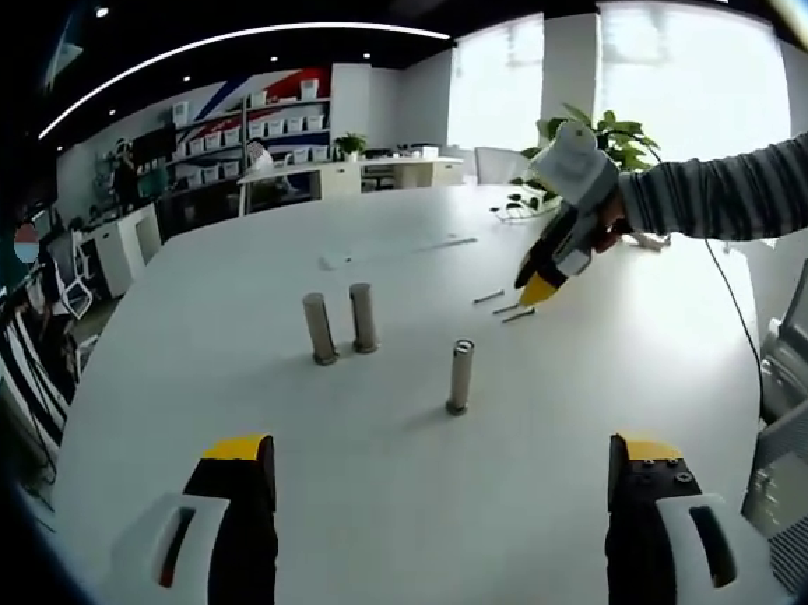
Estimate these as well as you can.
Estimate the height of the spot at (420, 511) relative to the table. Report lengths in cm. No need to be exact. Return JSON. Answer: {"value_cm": 0}
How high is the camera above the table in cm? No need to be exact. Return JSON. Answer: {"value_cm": 18}
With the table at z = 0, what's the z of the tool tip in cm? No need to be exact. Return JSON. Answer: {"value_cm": 7}
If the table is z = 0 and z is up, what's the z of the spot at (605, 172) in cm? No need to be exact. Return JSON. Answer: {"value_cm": 18}
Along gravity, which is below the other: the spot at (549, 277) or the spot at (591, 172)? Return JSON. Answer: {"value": "spot at (549, 277)"}
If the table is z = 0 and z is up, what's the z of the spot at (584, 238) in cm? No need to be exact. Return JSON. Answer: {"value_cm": 11}
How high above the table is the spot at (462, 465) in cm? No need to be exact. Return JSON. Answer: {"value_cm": 0}
